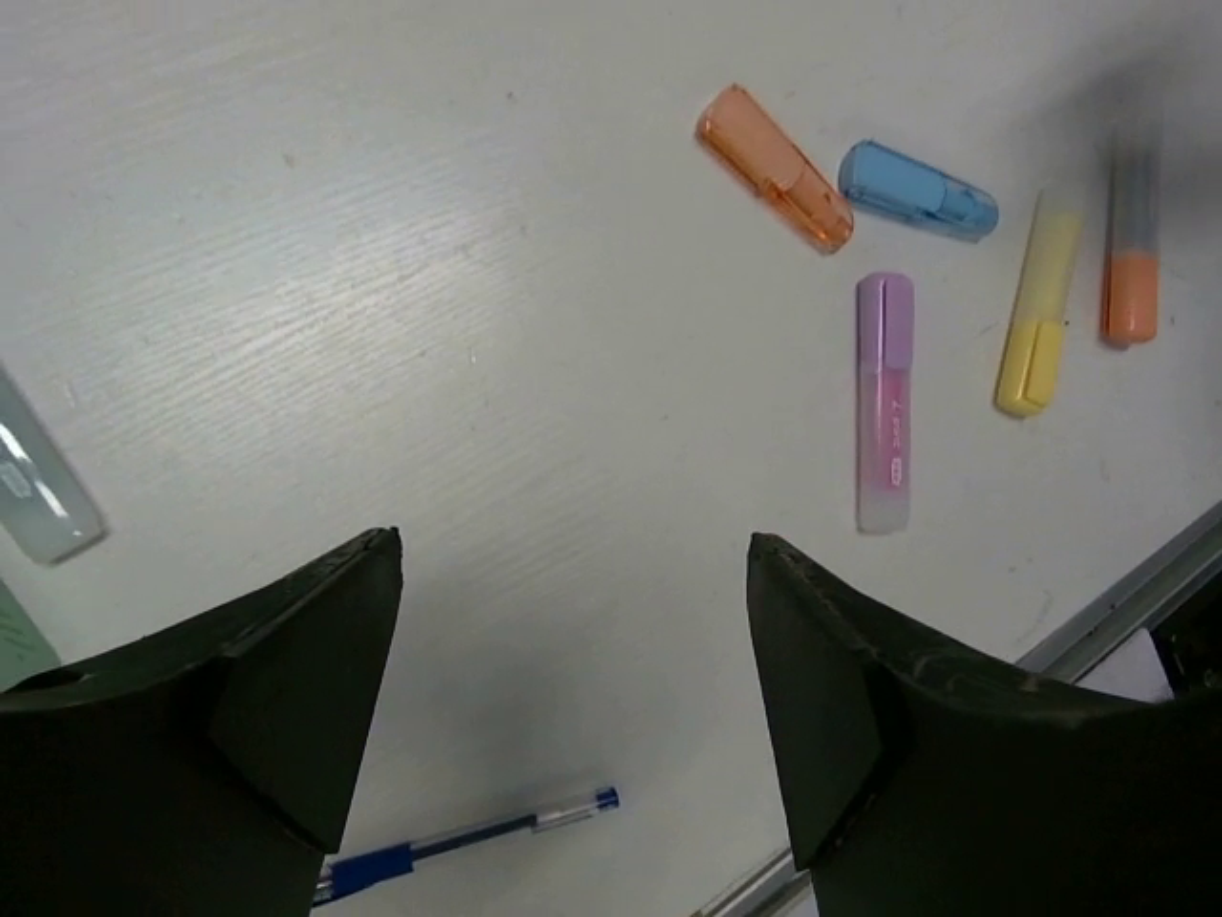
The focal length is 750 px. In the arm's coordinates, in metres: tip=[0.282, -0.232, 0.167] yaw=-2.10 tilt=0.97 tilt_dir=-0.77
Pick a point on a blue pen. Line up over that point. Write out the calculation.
Blue pen: pixel (354, 874)
Where the gripper would land: (460, 526)
Offset right in the image ≈ -0.039 m
Offset up in the image ≈ -0.130 m
Image right, in the arm's axes = (cos(yaw), sin(yaw)) = (cos(-2.10), sin(-2.10)) = (-0.505, -0.863)
Image up, in the arm's axes = (-sin(yaw), cos(yaw)) = (0.863, -0.505)
Move = offset right × image right + offset up × image up = -0.039 × (-0.505, -0.863) + (-0.130) × (0.863, -0.505) = (-0.092, 0.099) m
New position = tip + move = (0.282, -0.232) + (-0.092, 0.099) = (0.190, -0.133) m
Distance to move = √((-0.092)² + 0.099²) = 0.135 m
Lined up to begin with (within 0.02 m)? 0.135 ≥ 0.02, so no
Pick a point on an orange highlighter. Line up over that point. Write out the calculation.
Orange highlighter: pixel (1131, 287)
Where the gripper would land: (460, 526)
Offset right in the image ≈ 0.336 m
Offset up in the image ≈ 0.117 m
Image right, in the arm's axes = (cos(yaw), sin(yaw)) = (cos(-2.10), sin(-2.10)) = (-0.505, -0.863)
Image up, in the arm's axes = (-sin(yaw), cos(yaw)) = (0.863, -0.505)
Move = offset right × image right + offset up × image up = 0.336 × (-0.505, -0.863) + 0.117 × (0.863, -0.505) = (-0.069, -0.349) m
New position = tip + move = (0.282, -0.232) + (-0.069, -0.349) = (0.213, -0.581) m
Distance to move = √((-0.069)² + (-0.349)²) = 0.356 m
Lined up to begin with (within 0.02 m)? 0.356 ≥ 0.02, so no
